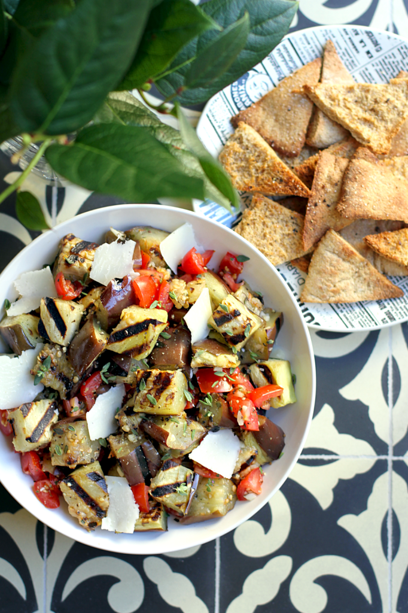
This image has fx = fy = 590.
Please tell me the depth of the shaved parmesan cheese at (104, 413) as seen from the camera. Give it in millimetres.

Around 371 mm.

Estimate the distance from the camera to the diced grilled eggplant at (86, 494). Give it in millimetres.

Around 377 mm.

distance the pita chip at (319, 120) and the diced red tomato at (264, 393)
Give it in millimetres.

Around 227 mm.

What is the depth value of the pita chip at (319, 120) (millimetres)?

Around 470 mm.

Looking at this photo, what's the depth of the parmesan shaving at (112, 261) (millimetres)?

Around 374 mm.

The surface at (335, 63) or the diced red tomato at (264, 393), farther from camera?

The surface at (335, 63).

The surface at (303, 491) — depth (millimetres)?

Around 490 mm.

